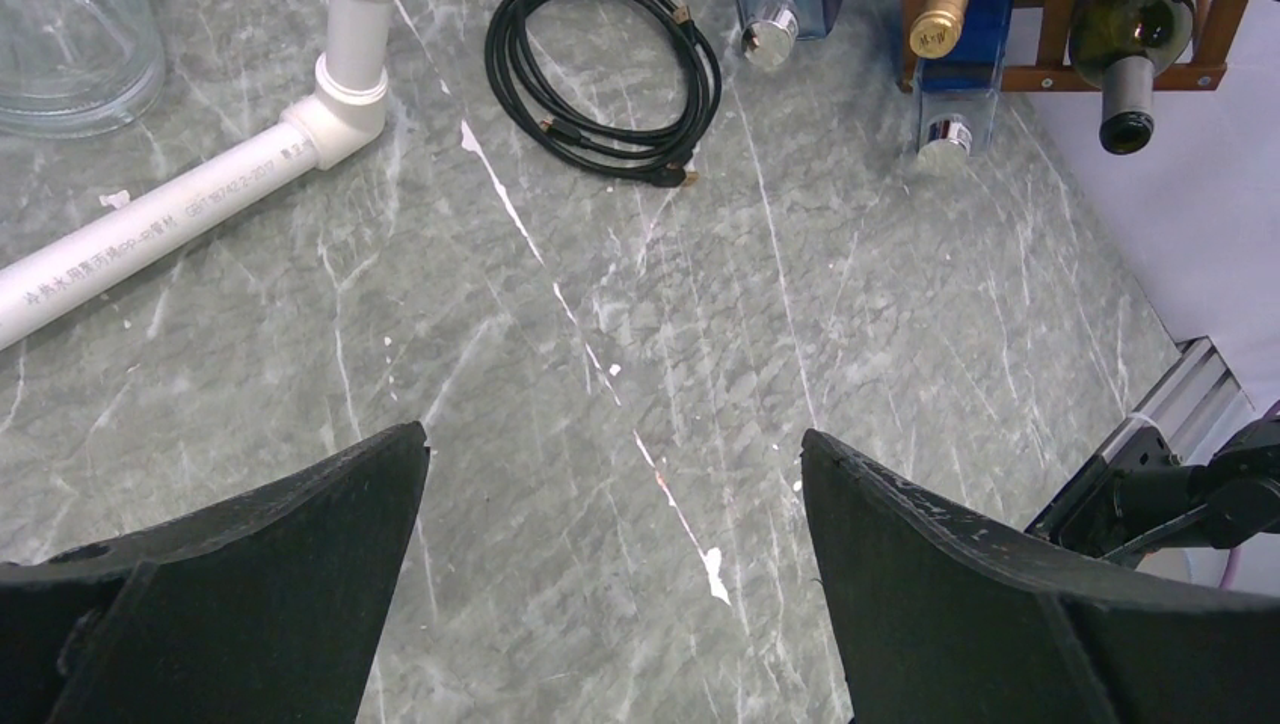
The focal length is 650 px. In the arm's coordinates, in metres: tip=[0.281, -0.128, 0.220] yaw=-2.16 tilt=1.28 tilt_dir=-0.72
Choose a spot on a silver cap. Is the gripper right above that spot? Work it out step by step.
Silver cap: at (770, 30)
Going straight down, the gripper lands at: (460, 532)
Error right in the image ≈ 0.144 m
Error up in the image ≈ 0.310 m
Image right, in the arm's axes = (cos(yaw), sin(yaw)) = (cos(-2.16), sin(-2.16)) = (-0.556, -0.831)
Image up, in the arm's axes = (-sin(yaw), cos(yaw)) = (0.831, -0.556)
Move = error right × image right + error up × image up = 0.144 × (-0.556, -0.831) + 0.310 × (0.831, -0.556) = (0.178, -0.292) m
New position = tip + move = (0.281, -0.128) + (0.178, -0.292) = (0.459, -0.420) m
Distance to move = √(0.178² + (-0.292)²) = 0.342 m
Lined up (within 0.02 m)? 0.342 ≥ 0.02, so no
